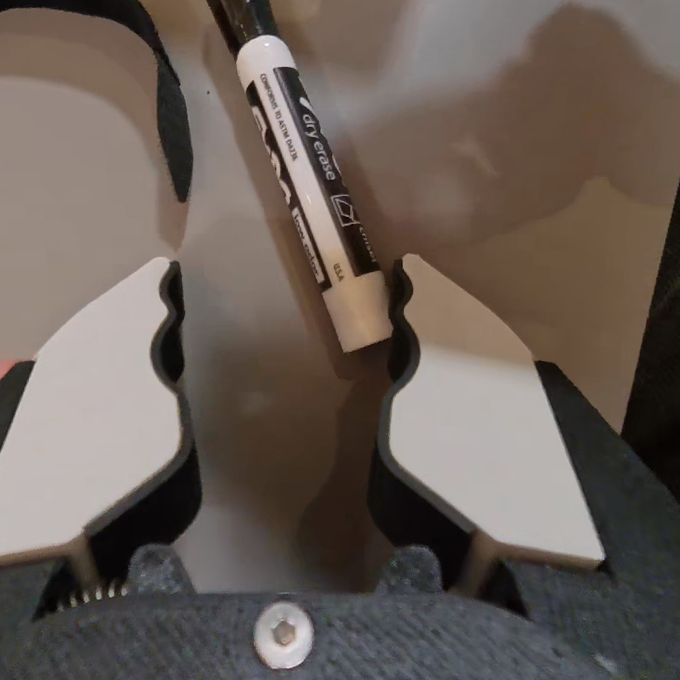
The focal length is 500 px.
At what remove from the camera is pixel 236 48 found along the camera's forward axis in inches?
5.40

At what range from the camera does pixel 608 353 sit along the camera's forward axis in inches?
6.36

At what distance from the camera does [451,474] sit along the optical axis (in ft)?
0.246

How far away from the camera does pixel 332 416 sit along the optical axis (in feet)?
0.489

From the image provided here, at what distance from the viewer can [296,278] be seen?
0.149 meters

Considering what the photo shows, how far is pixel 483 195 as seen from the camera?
159 mm

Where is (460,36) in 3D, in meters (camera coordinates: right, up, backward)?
(0.039, 0.101, -0.160)

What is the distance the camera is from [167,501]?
71 mm

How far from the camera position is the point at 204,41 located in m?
0.148

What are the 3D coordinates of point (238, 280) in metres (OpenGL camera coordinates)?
(-0.031, 0.019, -0.147)

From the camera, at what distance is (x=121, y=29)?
0.145m

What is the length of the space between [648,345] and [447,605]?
213 mm

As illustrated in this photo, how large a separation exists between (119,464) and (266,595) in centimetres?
3.0

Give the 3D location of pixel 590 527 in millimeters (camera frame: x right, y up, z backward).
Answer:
(31, -23, -70)
